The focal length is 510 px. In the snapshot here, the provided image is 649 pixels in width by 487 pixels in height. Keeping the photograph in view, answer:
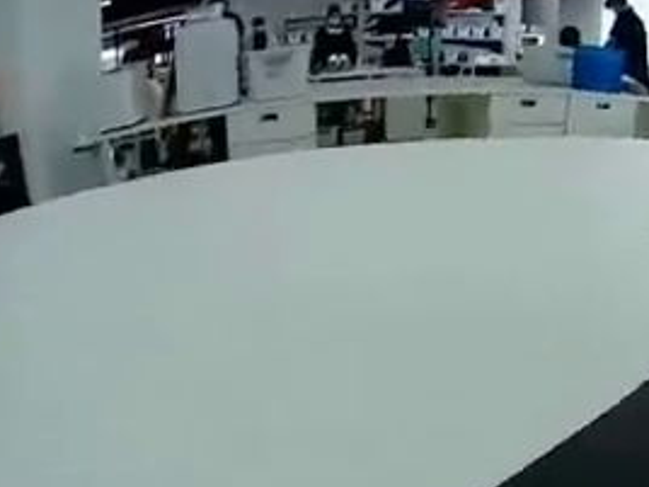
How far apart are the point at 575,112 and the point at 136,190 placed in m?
2.092

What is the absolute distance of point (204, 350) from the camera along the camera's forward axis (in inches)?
13.45

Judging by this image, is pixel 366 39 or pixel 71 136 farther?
pixel 366 39

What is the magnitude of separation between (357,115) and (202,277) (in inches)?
178.47

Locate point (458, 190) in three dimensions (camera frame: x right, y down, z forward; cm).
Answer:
(16.4, -6.8, 62.0)

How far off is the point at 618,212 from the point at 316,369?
414 mm

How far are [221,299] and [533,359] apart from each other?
248 mm

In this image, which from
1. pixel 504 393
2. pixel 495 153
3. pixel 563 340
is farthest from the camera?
pixel 495 153

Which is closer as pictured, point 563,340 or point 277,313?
point 563,340

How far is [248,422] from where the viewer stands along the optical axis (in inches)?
10.37

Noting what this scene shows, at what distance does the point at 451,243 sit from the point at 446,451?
265 millimetres

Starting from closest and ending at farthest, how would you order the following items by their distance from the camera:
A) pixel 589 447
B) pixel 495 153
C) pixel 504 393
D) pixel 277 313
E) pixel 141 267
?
1. pixel 589 447
2. pixel 504 393
3. pixel 277 313
4. pixel 141 267
5. pixel 495 153

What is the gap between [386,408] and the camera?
10.22 inches

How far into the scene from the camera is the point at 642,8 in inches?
202.94

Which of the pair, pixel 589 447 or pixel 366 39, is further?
pixel 366 39

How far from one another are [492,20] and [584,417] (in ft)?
20.421

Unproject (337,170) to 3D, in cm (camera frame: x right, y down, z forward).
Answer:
(1.7, -10.9, 77.1)

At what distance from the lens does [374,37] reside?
5.775 meters

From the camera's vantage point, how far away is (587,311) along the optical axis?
321 mm

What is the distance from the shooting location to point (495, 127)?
2.215m

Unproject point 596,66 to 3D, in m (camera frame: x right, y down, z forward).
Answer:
(1.337, -0.989, 2.301)

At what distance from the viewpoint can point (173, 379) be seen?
1.029 feet

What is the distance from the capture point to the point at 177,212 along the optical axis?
67.8 centimetres
